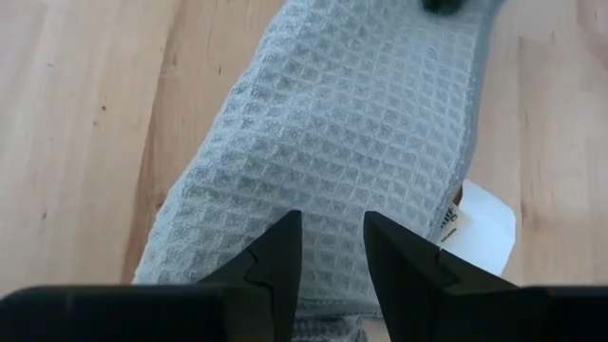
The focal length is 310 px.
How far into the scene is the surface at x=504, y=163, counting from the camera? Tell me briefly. 16.3 cm or so.
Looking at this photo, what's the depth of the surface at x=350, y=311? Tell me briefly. That's 11.3 cm.
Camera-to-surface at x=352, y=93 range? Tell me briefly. It's roughly 12.9 cm from the lens.
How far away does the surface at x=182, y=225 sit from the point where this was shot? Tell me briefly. Around 9.5 cm.
